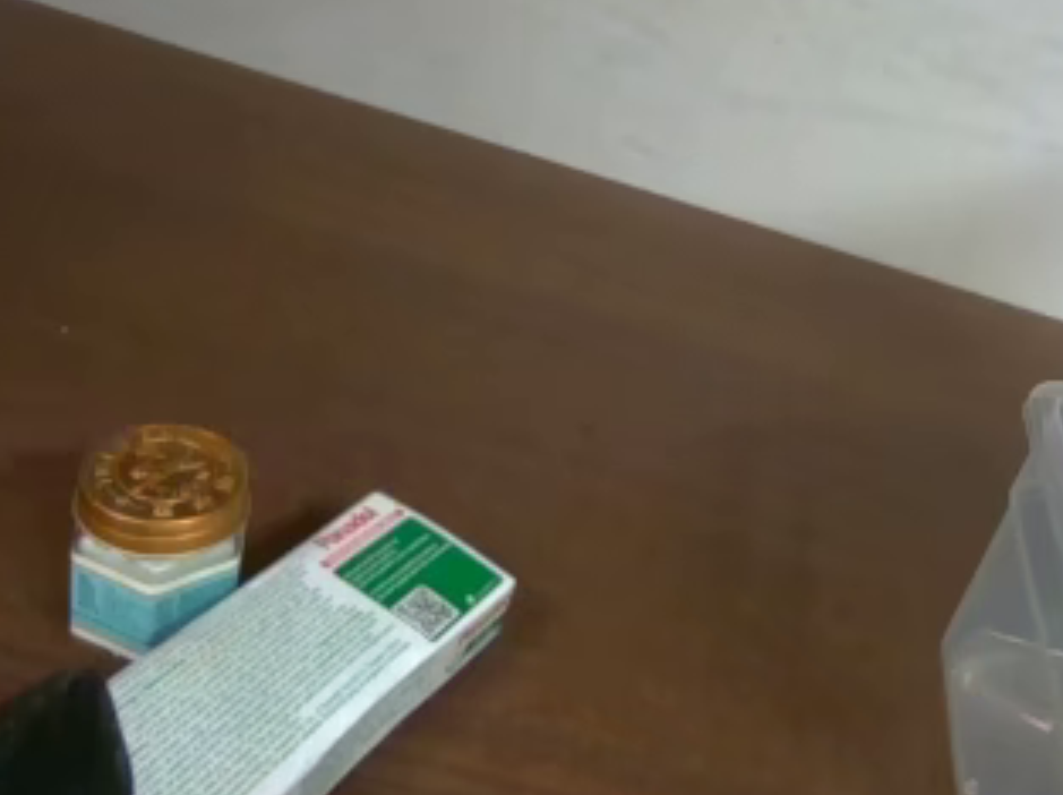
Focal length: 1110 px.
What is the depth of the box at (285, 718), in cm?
26.4
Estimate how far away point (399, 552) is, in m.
0.299
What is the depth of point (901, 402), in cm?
51.1
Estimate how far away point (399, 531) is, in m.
0.304
